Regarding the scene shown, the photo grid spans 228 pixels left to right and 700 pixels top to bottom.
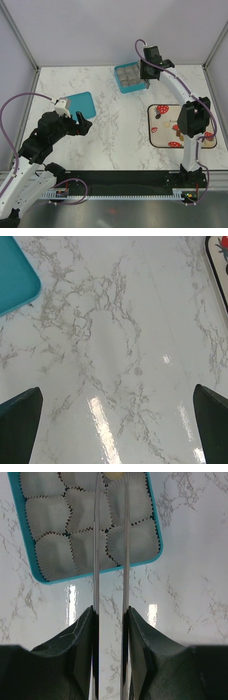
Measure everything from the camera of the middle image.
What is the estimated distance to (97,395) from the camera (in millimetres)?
365

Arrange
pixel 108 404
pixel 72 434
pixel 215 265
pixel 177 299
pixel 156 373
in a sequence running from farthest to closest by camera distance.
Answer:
1. pixel 215 265
2. pixel 177 299
3. pixel 156 373
4. pixel 108 404
5. pixel 72 434

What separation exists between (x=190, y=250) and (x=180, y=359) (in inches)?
8.10

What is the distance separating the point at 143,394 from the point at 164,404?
38 millimetres

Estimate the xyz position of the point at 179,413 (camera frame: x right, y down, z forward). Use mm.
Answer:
(101, 97, 403)

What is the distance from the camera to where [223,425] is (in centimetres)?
10.4

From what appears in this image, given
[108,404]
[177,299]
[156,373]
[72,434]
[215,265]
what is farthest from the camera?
[215,265]

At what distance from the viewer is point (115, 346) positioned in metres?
0.390

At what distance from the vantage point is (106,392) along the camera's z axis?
371mm

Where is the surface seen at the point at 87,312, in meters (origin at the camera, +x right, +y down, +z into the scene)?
(-0.038, -0.053, 0.387)

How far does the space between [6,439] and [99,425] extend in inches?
10.44

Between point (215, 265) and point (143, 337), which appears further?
point (215, 265)

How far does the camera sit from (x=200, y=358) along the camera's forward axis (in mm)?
439

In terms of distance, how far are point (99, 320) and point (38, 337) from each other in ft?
0.299

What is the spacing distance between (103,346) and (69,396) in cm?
8.6

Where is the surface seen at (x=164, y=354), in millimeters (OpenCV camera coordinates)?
(78, 7, 416)

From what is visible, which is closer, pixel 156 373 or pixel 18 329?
pixel 18 329

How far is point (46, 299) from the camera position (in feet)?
1.216

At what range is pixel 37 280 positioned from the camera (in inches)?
14.47

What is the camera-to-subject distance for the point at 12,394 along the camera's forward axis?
12.92 inches

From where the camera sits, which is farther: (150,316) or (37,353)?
(150,316)

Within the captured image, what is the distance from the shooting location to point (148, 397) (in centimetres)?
39.1

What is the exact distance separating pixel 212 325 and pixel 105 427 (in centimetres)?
25.7
